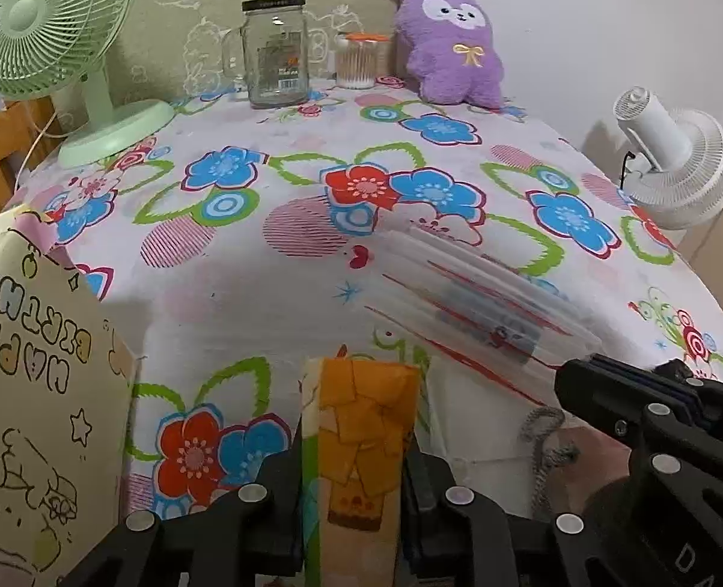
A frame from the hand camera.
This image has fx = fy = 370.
flowered table pixel:
x=240, y=282
pixel x=601, y=477 distance to camera:
10.1 centimeters
pixel x=124, y=92-pixel x=448, y=167 closer to camera:
pixel x=448, y=167
